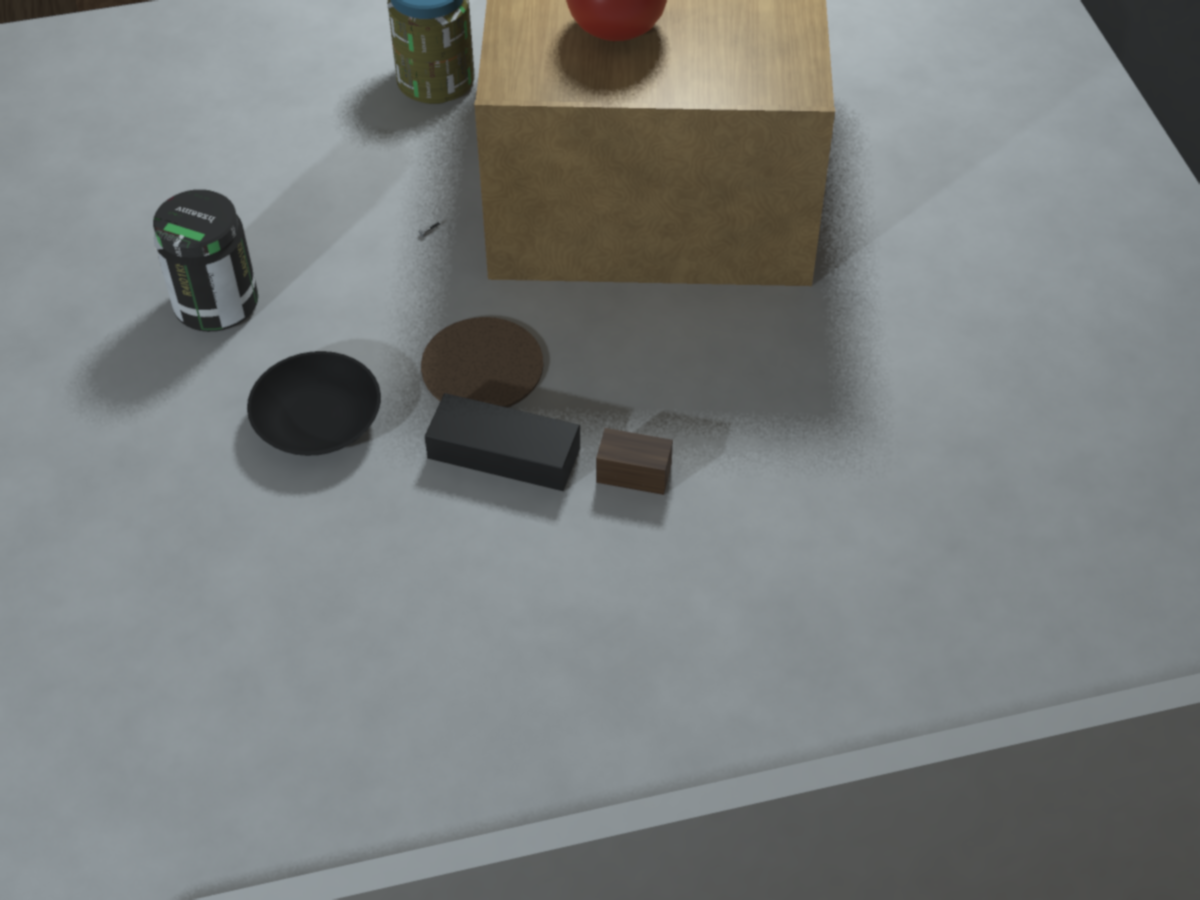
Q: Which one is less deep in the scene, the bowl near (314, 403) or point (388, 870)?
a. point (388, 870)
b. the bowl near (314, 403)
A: a
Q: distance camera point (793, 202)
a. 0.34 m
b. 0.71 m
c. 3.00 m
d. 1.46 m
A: d
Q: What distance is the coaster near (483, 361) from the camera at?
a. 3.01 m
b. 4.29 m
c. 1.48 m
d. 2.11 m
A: c
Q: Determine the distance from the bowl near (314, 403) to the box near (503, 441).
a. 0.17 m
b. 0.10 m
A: a
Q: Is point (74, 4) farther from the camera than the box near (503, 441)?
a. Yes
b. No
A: a
